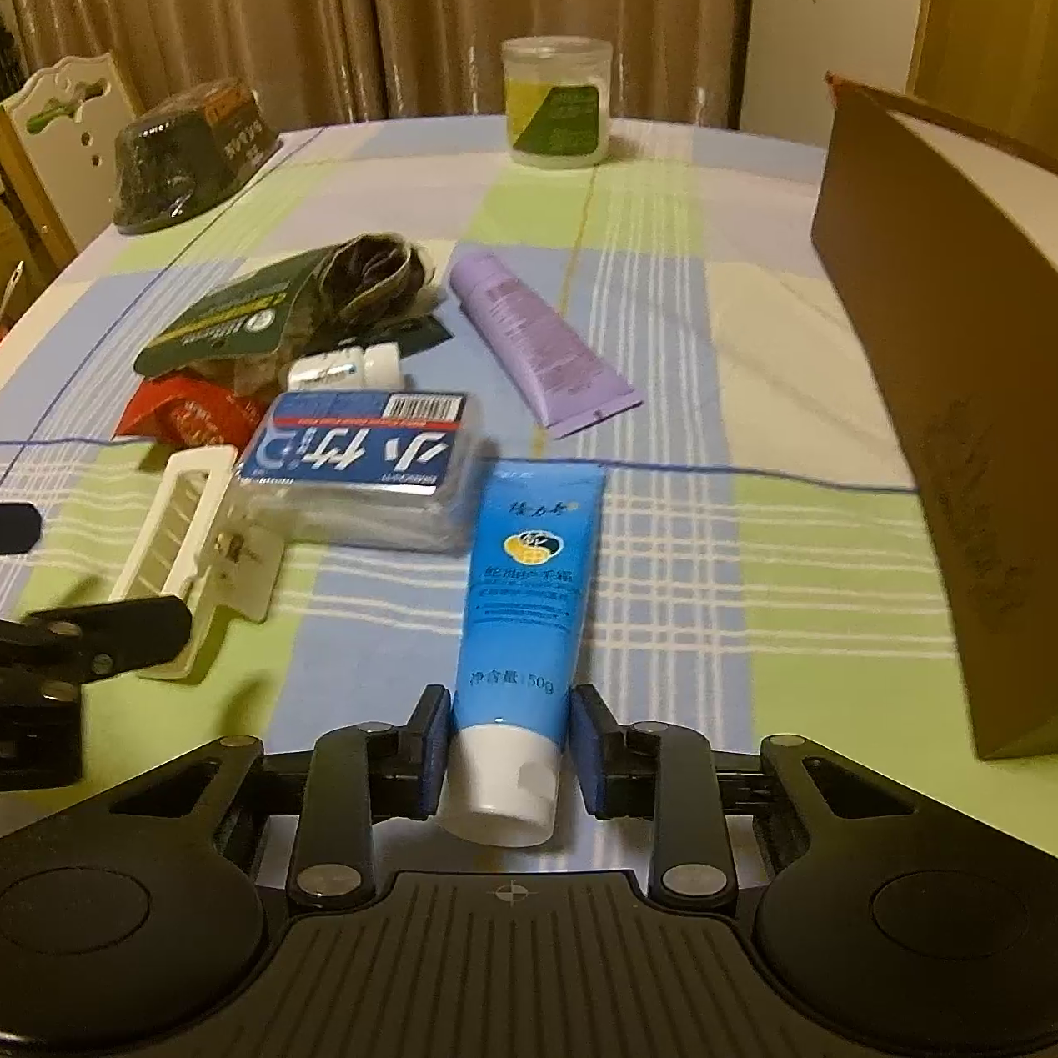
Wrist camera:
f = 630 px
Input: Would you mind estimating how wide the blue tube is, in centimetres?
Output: 3.0 centimeters.
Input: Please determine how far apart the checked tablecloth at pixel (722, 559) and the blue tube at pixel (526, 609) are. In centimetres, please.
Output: 7.9 centimeters.
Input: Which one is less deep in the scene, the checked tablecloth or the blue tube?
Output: The blue tube.
